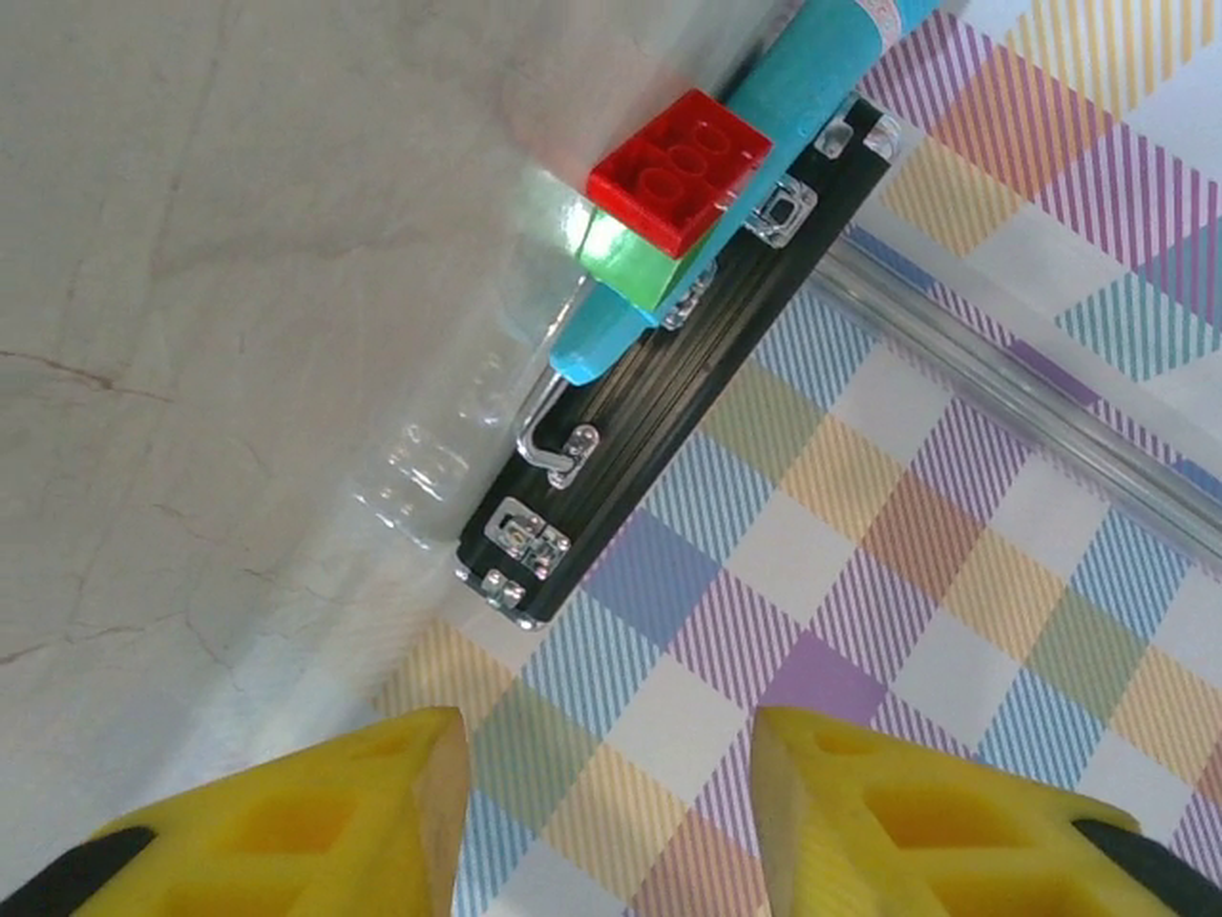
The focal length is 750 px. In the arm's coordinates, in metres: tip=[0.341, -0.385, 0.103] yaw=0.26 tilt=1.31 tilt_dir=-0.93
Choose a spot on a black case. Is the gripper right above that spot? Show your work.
Black case: pixel (669, 381)
Spot straight below the gripper: (96, 380)
Error right in the image ≈ 0.078 m
Error up in the image ≈ -0.251 m
Image right, in the arm's axes = (cos(yaw), sin(yaw)) = (cos(0.26), sin(0.26)) = (0.966, 0.257)
Image up, in the arm's axes = (-sin(yaw), cos(yaw)) = (-0.257, 0.966)
Move = error right × image right + error up × image up = 0.078 × (0.966, 0.257) + (-0.251) × (-0.257, 0.966) = (0.140, -0.222) m
New position = tip + move = (0.341, -0.385) + (0.140, -0.222) = (0.481, -0.607) m
Distance to move = √(0.140² + (-0.222)²) = 0.262 m
Lined up (within 0.02 m)? 0.262 ≥ 0.02, so no
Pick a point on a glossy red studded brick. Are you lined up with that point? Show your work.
Glossy red studded brick: pixel (673, 176)
Spot straight below the gripper: (96, 380)
Error right in the image ≈ 0.109 m
Error up in the image ≈ -0.123 m (measured in the arm's xy plane; from this camera angle, the point appears above the landing spot)
Image right, in the arm's axes = (cos(yaw), sin(yaw)) = (cos(0.26), sin(0.26)) = (0.966, 0.257)
Image up, in the arm's axes = (-sin(yaw), cos(yaw)) = (-0.257, 0.966)
Move = error right × image right + error up × image up = 0.109 × (0.966, 0.257) + (-0.123) × (-0.257, 0.966) = (0.137, -0.091) m
New position = tip + move = (0.341, -0.385) + (0.137, -0.091) = (0.478, -0.476) m
Distance to move = √(0.137² + (-0.091)²) = 0.164 m
Lined up (within 0.02 m)? 0.164 ≥ 0.02, so no
